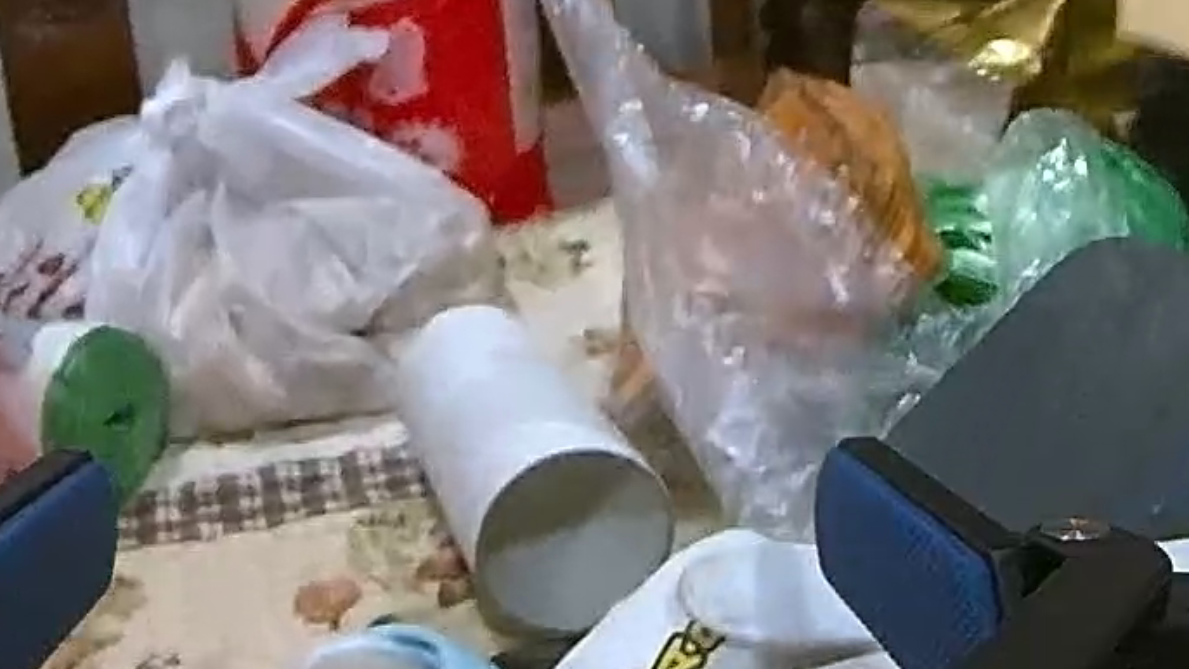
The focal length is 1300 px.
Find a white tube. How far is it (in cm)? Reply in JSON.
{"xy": [534, 453], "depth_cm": 23.6}
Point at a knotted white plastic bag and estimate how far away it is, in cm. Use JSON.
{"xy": [248, 262], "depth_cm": 36.3}
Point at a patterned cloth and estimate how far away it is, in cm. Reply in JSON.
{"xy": [231, 643], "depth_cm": 26.6}
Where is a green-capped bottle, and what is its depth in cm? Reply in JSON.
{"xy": [104, 396], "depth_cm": 31.5}
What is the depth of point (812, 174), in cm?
25.2
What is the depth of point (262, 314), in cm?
34.9
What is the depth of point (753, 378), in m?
0.23
